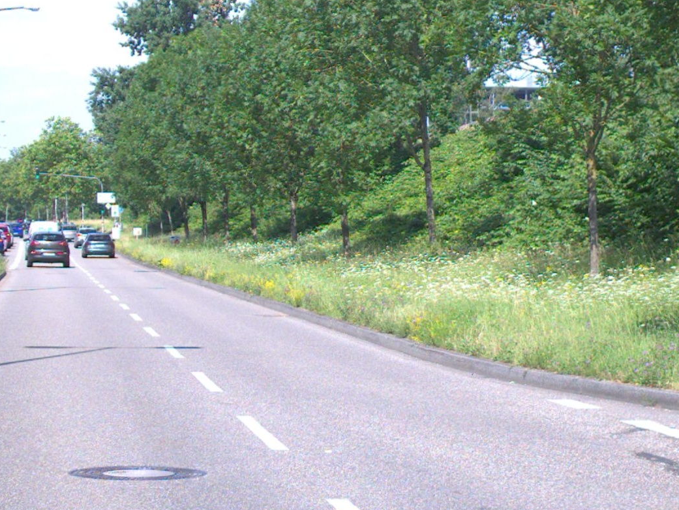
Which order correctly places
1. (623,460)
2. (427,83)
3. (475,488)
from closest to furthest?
(475,488)
(623,460)
(427,83)

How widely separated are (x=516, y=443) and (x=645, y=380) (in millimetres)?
5245

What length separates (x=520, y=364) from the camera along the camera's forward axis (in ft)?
78.4

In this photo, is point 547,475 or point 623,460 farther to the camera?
point 623,460

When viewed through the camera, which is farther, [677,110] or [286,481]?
[677,110]

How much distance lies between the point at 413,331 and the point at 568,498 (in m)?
17.7

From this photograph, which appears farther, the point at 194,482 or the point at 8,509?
the point at 194,482

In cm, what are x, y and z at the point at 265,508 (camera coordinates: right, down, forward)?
(-39, 134, 1187)

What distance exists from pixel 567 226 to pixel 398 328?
1391 centimetres

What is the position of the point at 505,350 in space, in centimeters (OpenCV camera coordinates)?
(185, 107, 2508)

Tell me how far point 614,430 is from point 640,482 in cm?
381

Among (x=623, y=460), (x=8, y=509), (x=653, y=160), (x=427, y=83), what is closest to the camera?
(x=8, y=509)

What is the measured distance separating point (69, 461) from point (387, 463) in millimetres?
2034

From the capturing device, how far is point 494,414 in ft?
60.6

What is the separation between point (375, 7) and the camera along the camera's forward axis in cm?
4967

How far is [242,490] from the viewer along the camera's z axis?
1270cm

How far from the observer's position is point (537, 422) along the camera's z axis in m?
17.7

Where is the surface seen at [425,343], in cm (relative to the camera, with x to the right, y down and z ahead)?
(112, 113, 2891)

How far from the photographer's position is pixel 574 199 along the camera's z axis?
158 ft

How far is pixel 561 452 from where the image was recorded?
15.2 m

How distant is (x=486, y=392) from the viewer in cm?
2104

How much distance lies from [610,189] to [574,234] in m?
1.69

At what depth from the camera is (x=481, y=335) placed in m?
26.6
